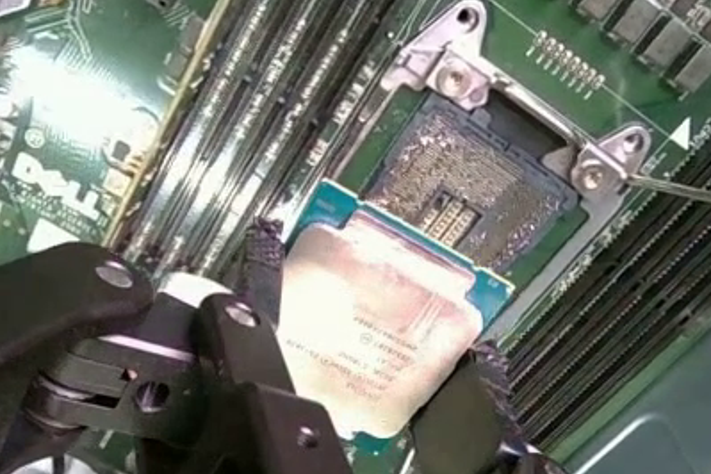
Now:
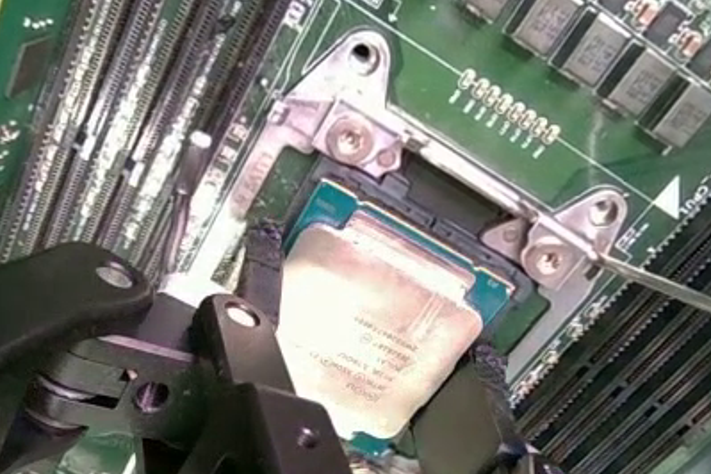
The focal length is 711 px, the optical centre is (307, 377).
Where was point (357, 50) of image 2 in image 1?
[461, 14]
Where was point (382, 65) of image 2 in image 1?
[479, 25]
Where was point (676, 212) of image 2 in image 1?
[686, 145]
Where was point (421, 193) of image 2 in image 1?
[498, 125]
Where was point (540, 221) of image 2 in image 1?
[587, 148]
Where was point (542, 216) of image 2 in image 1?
[589, 144]
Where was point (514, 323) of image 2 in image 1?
[558, 233]
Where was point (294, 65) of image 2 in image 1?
[415, 23]
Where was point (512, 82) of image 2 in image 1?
[572, 41]
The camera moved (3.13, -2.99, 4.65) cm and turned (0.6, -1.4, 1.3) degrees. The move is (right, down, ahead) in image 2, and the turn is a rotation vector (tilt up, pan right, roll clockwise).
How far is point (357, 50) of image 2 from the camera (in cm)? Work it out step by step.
In image 1: (461, 14)
Lens distortion: small
Without the rotation = (461, 14) rotated by (-0.6, 1.4, -1.3) degrees = (470, 18)
Disparity in x = 470 - 357 = 113 px
Pixels from centre = 470 - 307 = 163 px
Depth = (focal length · move right - pixels from centre · move ahead) / disparity = (711 · 3.13 - 163 · 4.65) / 113 = (2225.43 - 757.95) / 113 = 1467.48 / 113 = 13.0 cm
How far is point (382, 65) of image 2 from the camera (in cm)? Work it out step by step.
In image 1: (479, 25)
Lens distortion: small
Without the rotation = (479, 25) rotated by (-0.6, 1.4, -1.3) degrees = (489, 28)
Disparity in x = 489 - 382 = 107 px
Pixels from centre = 489 - 307 = 182 px
Depth = (focal length · move right - pixels from centre · move ahead) / disparity = (711 · 3.13 - 182 · 4.65) / 107 = (2225.43 - 846.3) / 107 = 1379.13 / 107 = 12.9 cm
